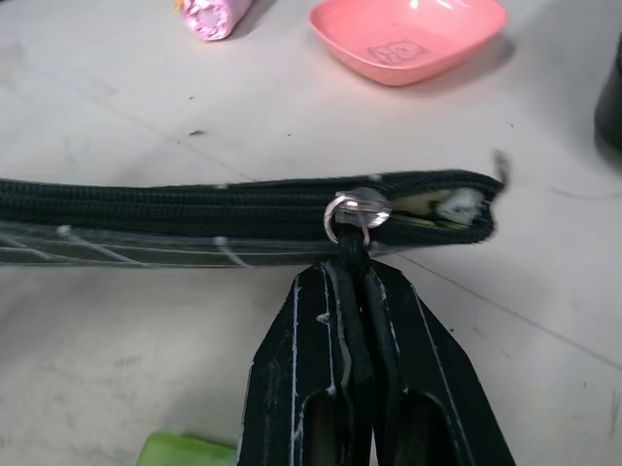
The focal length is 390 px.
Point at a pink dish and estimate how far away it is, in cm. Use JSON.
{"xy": [398, 43], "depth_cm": 32.3}
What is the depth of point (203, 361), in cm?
18.2
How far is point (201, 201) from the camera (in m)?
0.082
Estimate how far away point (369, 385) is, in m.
0.061
